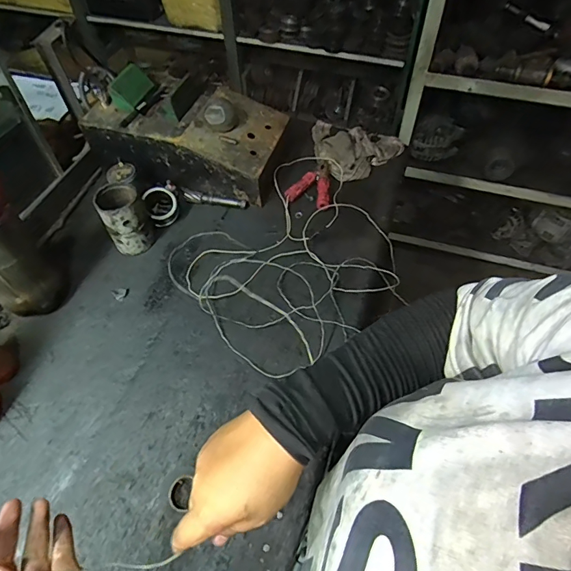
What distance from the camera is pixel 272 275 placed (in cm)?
68.8

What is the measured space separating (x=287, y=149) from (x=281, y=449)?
2.085ft

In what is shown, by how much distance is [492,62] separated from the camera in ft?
3.464

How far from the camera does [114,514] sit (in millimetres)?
506

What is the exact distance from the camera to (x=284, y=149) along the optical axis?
2.632 feet

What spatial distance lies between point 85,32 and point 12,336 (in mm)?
1564

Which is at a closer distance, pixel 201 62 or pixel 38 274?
pixel 38 274

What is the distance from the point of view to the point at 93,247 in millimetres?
731

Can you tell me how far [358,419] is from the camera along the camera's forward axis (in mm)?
329

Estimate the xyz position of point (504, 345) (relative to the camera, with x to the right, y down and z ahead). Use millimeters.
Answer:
(160, 44, 305)

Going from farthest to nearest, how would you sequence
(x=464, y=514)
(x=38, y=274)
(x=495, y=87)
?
(x=495, y=87) > (x=38, y=274) > (x=464, y=514)

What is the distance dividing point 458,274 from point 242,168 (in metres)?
1.170

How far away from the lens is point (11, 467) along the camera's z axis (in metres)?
0.538

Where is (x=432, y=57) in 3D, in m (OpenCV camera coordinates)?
(0.376, -0.584, 1.068)

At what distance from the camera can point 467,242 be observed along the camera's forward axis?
1.552 m

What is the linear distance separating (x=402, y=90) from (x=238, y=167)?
99.6cm

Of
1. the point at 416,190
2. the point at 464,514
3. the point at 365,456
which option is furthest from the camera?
the point at 416,190

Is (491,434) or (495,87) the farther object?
(495,87)

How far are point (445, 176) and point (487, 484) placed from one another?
1.281 meters

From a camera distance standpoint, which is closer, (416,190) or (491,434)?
(491,434)

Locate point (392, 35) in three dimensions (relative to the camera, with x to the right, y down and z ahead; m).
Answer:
(0.333, -0.778, 1.298)

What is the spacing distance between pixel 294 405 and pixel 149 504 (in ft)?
1.042

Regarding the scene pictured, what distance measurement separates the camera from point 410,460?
245 mm
